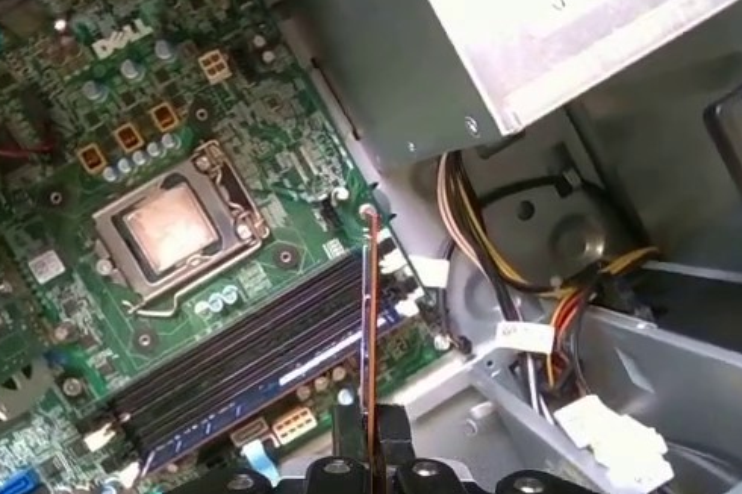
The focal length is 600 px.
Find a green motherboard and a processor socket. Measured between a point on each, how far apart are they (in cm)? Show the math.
Green motherboard: at (129, 184), depth ≈ 26.7 cm
Processor socket: at (190, 223), depth ≈ 26.8 cm
Offset across the image ≈ 3.2 cm
Depth offset = 26.8 - 26.7 = 0.1 cm
Straight-line distance = sqrt(offset across the image^2 + depth offset^2) = sqrt(3.2^2 + 0.1^2) = 3.2 cm
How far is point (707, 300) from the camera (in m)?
0.21
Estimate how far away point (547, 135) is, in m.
0.30
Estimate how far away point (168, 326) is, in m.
0.28
